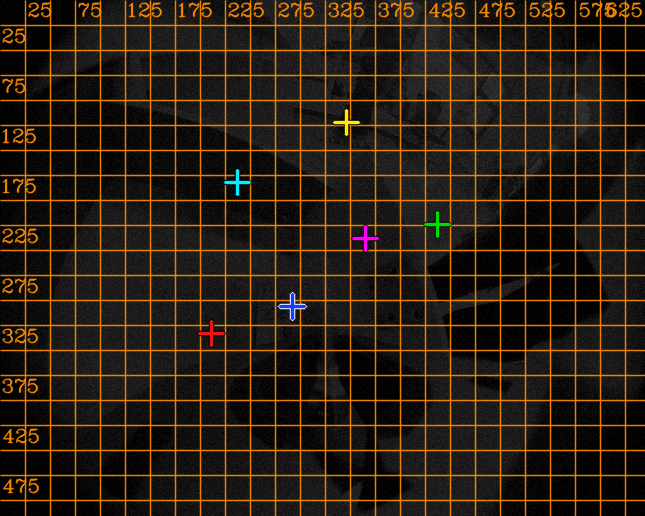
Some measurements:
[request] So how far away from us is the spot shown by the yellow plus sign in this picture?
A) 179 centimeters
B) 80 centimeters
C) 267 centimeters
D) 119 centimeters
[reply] D
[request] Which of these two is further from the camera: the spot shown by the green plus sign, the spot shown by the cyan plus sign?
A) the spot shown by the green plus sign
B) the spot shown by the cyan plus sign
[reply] A
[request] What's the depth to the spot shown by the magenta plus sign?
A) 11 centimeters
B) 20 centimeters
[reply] A
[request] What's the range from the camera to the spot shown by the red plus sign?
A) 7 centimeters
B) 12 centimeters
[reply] B
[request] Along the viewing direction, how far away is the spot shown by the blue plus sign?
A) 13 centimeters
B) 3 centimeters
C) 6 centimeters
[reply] A
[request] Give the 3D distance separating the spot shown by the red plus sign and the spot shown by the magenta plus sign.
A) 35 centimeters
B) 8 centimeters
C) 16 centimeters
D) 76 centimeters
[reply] C
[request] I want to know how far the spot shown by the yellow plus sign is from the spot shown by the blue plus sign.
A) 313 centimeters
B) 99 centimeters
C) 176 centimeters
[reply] C
